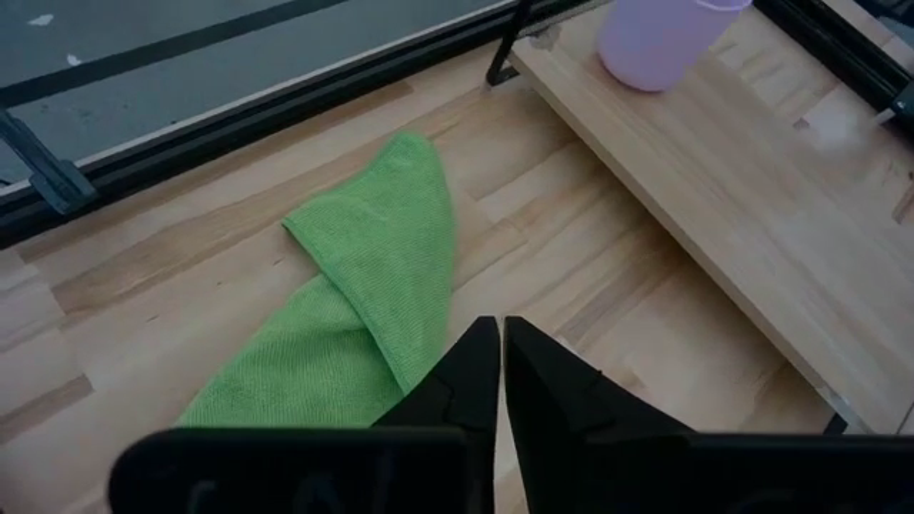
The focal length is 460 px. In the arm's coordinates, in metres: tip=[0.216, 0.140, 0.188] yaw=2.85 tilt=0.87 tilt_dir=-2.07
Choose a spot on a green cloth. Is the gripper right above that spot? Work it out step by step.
Green cloth: pixel (364, 314)
Where the gripper would land: (401, 447)
Error right in the image ≈ -0.031 m
Error up in the image ≈ 0.068 m
Image right, in the arm's axes = (cos(yaw), sin(yaw)) = (cos(2.85), sin(2.85)) = (-0.958, 0.287)
Image up, in the arm's axes = (-sin(yaw), cos(yaw)) = (-0.287, -0.958)
Move = error right × image right + error up × image up = -0.031 × (-0.958, 0.287) + 0.068 × (-0.287, -0.958) = (0.010, -0.074) m
Target = tip + move = (0.216, 0.140) + (0.010, -0.074) = (0.226, 0.066) m
Length of the move = √(0.010² + (-0.074)²) = 0.075 m
Lined up (within 0.02 m)? 0.075 ≥ 0.02, so no
